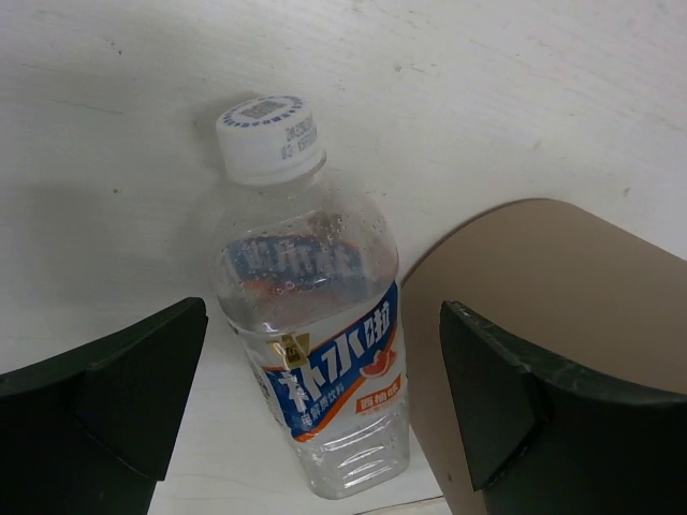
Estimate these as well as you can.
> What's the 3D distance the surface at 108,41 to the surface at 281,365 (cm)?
11.8 centimetres
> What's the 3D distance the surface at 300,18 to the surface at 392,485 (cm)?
37.9 centimetres
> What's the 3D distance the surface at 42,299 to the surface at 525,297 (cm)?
19.8 centimetres
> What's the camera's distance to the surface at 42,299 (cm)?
17.0 centimetres
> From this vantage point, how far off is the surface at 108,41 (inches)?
5.1 inches
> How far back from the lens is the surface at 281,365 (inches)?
5.7 inches
